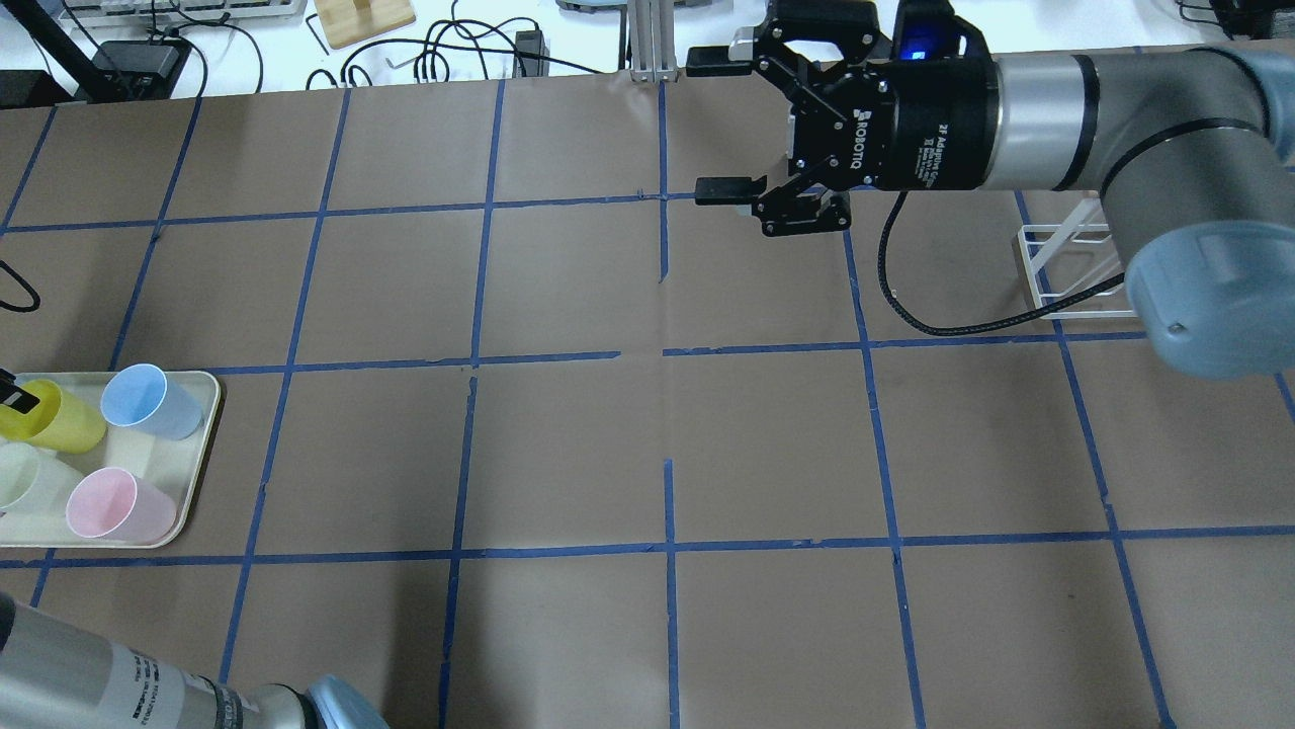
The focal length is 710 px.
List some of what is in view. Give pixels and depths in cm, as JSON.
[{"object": "aluminium frame post", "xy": [652, 31], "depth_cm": 98.8}, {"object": "black coiled cables on desk", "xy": [519, 36], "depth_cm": 121.3}]
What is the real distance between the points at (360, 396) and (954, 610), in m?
0.730
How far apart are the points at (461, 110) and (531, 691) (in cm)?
81.4
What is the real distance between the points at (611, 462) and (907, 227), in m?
0.501
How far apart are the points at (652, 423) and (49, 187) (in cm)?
97.6
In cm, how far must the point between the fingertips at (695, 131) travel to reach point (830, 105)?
8.6
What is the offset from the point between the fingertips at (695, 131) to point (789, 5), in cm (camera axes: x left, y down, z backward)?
-4.6, -4.4, 7.1
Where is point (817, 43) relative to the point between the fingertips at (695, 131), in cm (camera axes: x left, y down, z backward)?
-6.0, -2.2, 7.4
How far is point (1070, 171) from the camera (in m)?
0.394
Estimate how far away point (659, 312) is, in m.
0.907
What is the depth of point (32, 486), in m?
0.776
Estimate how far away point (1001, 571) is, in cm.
75.6
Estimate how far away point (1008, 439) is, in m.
0.814
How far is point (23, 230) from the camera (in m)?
1.026
